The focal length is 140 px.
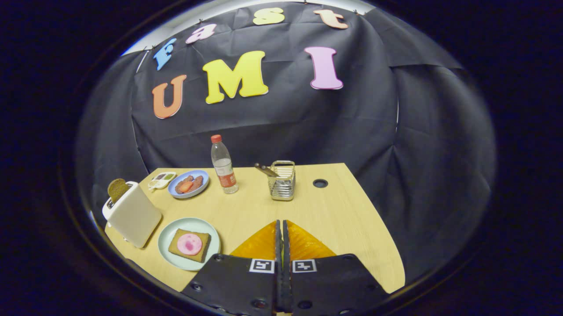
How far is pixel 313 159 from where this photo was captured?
795mm

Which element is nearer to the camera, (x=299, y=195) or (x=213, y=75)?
(x=299, y=195)

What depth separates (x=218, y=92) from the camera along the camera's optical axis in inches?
24.55

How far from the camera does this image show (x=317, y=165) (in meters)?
0.646

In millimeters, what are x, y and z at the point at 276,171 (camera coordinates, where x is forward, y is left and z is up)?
(498, 34, -46)

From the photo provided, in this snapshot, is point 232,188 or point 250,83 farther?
point 250,83

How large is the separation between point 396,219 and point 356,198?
0.537 m

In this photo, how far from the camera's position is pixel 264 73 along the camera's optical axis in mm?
586

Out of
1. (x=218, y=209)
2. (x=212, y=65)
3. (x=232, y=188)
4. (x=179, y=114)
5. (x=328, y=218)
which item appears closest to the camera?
(x=328, y=218)

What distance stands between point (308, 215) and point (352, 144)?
0.563 m

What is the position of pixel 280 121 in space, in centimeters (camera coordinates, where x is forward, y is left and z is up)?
(69.6, 2.7, 22.6)

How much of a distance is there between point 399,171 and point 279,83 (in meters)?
0.839

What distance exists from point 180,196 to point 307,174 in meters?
0.527

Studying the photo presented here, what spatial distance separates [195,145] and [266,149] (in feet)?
1.468

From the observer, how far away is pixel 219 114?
0.673 metres

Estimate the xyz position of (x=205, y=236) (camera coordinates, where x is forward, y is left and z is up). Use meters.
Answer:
(0.257, 0.198, -0.217)

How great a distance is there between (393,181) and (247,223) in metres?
0.804

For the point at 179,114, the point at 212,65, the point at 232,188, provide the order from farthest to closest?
the point at 179,114 → the point at 212,65 → the point at 232,188

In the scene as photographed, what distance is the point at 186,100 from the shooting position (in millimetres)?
615

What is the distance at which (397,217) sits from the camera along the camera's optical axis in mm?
564

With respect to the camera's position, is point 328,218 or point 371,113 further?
point 371,113

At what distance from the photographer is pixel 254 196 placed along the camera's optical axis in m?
0.465

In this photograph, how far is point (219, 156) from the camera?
416 millimetres
